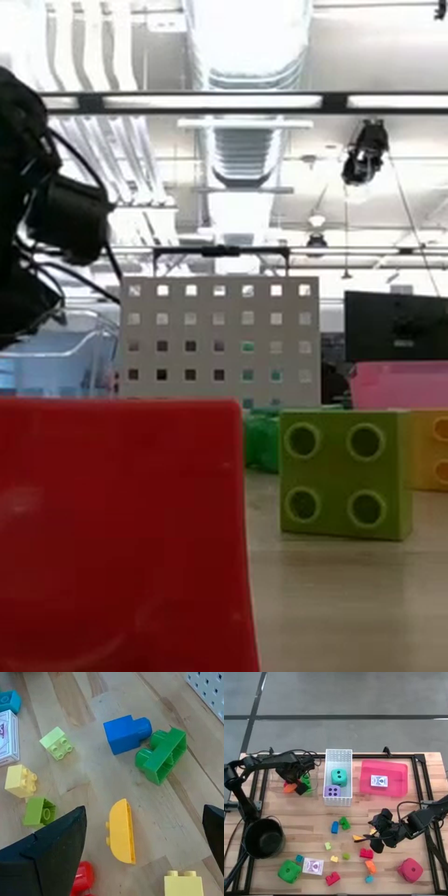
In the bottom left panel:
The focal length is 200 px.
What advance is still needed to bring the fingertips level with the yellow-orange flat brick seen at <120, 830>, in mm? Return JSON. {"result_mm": 75}
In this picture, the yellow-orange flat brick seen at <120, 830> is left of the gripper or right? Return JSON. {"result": "left"}
